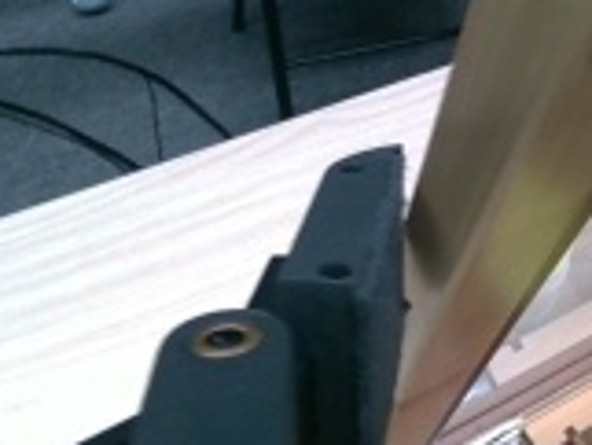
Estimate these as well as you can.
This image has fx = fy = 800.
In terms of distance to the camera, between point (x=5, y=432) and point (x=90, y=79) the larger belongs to point (x=90, y=79).
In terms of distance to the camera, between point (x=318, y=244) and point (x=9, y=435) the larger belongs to point (x=9, y=435).
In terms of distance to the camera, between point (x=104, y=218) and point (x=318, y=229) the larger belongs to point (x=104, y=218).
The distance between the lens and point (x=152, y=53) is 161 centimeters.
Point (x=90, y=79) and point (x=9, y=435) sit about 128 centimeters from each other.
